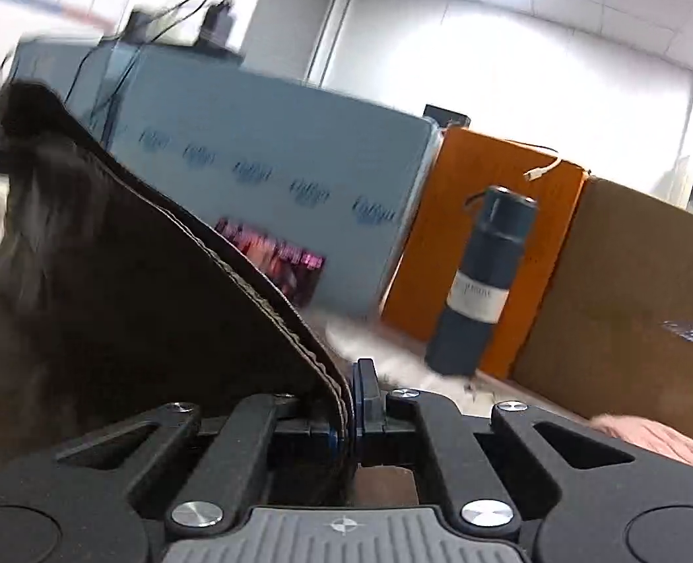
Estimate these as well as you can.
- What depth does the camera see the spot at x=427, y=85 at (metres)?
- 4.13m
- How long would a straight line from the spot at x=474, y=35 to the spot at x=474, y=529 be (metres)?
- 4.55m
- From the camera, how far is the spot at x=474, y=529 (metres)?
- 0.06m
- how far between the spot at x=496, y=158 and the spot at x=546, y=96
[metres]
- 3.73m
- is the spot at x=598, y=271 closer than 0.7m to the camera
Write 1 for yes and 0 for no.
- 1
